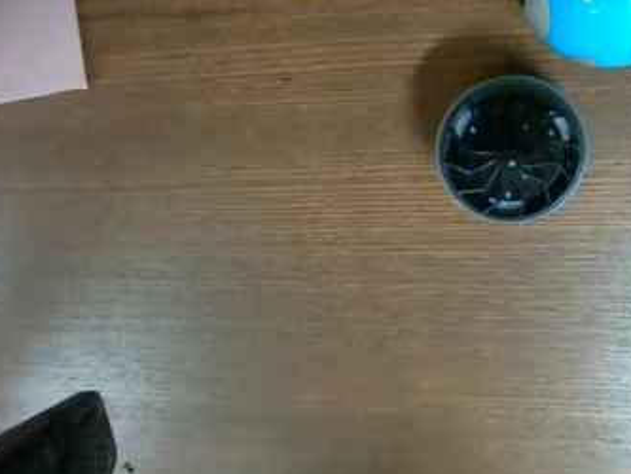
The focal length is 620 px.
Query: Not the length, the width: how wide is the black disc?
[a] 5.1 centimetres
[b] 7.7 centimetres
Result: a
